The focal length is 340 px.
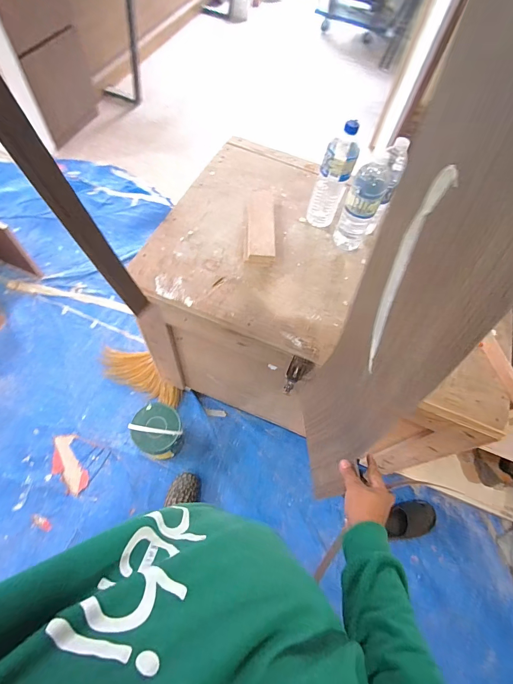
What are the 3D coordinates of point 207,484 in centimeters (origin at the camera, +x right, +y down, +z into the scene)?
(-18.8, 55.0, 132.1)

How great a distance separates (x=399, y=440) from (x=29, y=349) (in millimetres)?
1526

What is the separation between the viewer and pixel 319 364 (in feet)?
2.513

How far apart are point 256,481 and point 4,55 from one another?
7.329ft

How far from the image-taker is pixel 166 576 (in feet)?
0.792

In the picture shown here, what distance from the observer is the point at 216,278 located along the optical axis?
830 mm

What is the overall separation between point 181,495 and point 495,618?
1170mm

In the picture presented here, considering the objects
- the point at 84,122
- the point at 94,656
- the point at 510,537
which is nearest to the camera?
the point at 94,656

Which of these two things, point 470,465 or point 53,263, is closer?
point 470,465

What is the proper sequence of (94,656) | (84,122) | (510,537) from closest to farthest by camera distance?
(94,656), (510,537), (84,122)

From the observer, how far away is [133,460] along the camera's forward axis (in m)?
1.318

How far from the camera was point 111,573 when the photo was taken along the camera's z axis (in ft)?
0.795

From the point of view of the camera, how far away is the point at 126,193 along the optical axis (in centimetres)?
193.7

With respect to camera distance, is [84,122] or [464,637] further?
[84,122]

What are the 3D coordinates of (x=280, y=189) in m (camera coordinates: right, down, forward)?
(0.072, -0.461, 1.033)

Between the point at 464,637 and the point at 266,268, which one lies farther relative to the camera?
the point at 464,637

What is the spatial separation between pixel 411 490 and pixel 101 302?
156.8 cm

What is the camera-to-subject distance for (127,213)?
1.853m

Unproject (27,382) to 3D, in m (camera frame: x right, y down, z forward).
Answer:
(-0.948, 0.169, 1.420)

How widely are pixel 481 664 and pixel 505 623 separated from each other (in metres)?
0.156

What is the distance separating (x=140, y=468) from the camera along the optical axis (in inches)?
51.44

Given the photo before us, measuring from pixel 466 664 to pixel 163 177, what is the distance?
2538mm

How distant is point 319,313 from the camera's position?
0.821 meters
